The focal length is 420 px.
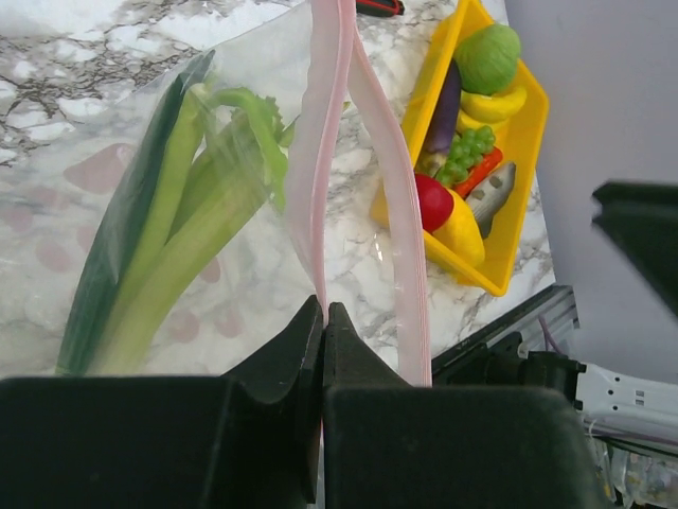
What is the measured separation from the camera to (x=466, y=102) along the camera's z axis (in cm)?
60.1

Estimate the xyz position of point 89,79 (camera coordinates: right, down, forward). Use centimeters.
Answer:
(-21.5, -15.4, 34.9)

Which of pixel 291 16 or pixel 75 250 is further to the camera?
pixel 291 16

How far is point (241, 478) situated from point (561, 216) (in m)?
0.889

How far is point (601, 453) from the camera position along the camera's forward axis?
0.866 meters

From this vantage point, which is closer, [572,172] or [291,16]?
[291,16]

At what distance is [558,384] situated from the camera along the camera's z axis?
539 mm

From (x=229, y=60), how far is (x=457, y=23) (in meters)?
0.330

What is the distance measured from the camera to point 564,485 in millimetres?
28

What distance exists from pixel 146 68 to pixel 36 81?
8.8 centimetres

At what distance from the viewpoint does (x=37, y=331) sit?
1.051ft

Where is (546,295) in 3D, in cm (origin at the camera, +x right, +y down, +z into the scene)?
(39.3, 6.9, 79.5)

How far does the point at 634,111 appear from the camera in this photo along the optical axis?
2.216 ft

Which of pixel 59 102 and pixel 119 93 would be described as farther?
pixel 119 93

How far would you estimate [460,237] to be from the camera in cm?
54.5

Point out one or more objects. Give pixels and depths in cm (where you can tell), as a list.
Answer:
- tomato (431,202): 49.0 cm
- celery (175,249)
- zipper (325,159)

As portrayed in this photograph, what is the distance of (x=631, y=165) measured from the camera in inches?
27.50

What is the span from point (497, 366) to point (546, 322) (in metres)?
0.210
